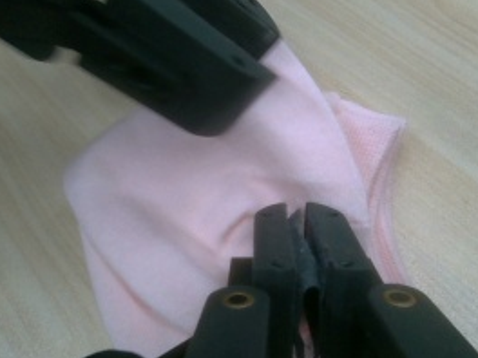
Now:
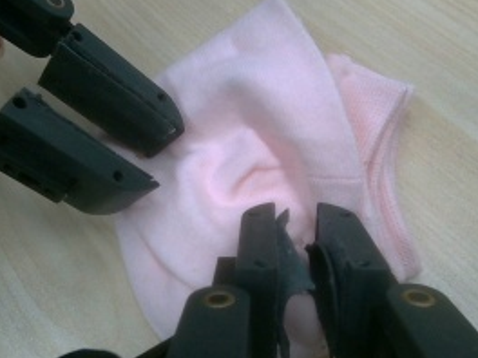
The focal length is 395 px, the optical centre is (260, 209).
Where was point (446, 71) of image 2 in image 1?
[447, 109]
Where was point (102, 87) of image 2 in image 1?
moved
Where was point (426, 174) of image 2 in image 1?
[430, 222]
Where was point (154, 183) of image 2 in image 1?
moved
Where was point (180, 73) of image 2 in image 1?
hidden
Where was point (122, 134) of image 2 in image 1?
moved
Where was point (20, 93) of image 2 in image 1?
moved
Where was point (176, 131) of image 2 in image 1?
moved
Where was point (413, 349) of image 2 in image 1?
on the gripper
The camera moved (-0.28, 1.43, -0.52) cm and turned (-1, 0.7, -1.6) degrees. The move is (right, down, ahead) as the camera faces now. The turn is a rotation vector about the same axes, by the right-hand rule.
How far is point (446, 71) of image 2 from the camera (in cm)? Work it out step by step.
Same point in image 1: (447, 109)
Lens distortion: small
Corrected for the turn = (447, 109) rotated by (1, -0.7, 1.6) degrees = (445, 107)
Disparity in y = 107 − 71 = 36 px
Pixels from centre = 107 − 209 = -102 px
Depth = (focal length × move down − pixels from centre × move ahead) / disparity = (395 × 1.43 − (-102) × (-0.52)) / 36 = (564.85 − 53.04) / 36 = 511.81 / 36 = 14.2 cm
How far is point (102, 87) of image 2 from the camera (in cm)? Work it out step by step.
Same point in image 1: it moved, so can't triangulate
Estimated depth ≈ 11.6 cm
